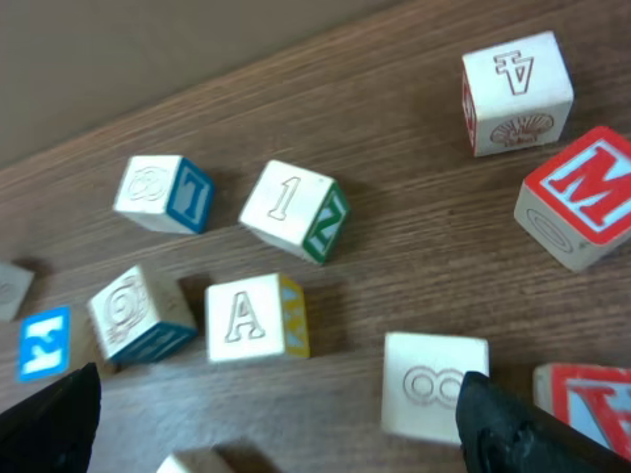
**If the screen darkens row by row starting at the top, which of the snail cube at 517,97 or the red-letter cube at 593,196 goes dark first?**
the snail cube

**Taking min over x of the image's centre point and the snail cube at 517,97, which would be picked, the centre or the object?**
the centre

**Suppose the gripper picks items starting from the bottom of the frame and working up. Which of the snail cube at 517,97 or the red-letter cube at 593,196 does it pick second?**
the snail cube

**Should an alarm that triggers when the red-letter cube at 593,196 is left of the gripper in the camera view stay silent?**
yes

